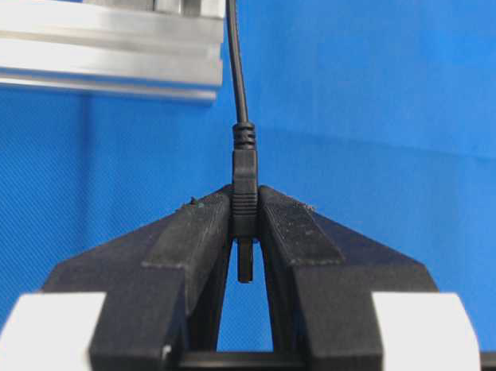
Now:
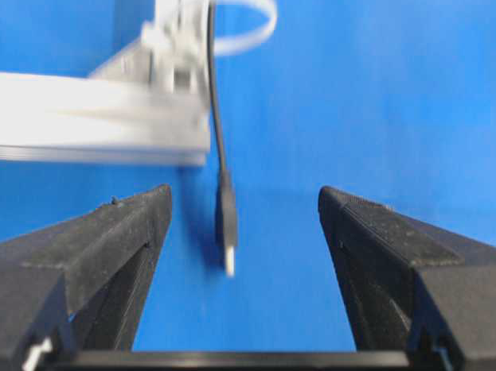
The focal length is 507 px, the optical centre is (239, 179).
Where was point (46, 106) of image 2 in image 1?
[33, 28]
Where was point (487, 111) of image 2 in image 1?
out of view
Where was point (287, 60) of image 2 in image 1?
out of view
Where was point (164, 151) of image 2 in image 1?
[170, 84]
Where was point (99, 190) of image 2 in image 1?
[96, 126]
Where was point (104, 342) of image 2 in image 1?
on the gripper
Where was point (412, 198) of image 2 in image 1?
[445, 144]
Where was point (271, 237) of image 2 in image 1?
[287, 184]
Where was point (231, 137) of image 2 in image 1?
[246, 69]
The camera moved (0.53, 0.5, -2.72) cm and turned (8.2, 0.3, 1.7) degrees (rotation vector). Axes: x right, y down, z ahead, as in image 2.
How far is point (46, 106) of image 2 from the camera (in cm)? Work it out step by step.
Same point in image 1: (33, 28)
Lens distortion: small
With the camera's turn undone = (33, 28) rotated by (-8.2, -0.3, -1.7) degrees = (33, 110)
Shift in x = 33 - 46 = -13 px
Pixels from centre = 33 - 239 = -206 px
Depth = (focal length * move right - pixels from centre * move ahead) / shift = (507 * 0.53 - (-206) * (-2.72)) / (-13) = (268.71 - 560.32) / (-13) = -291.61 / (-13) = 22.4 cm
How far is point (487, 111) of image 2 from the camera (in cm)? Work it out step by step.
Same point in image 1: out of view, so can't triangulate
Depth by eye ~ 30.1 cm
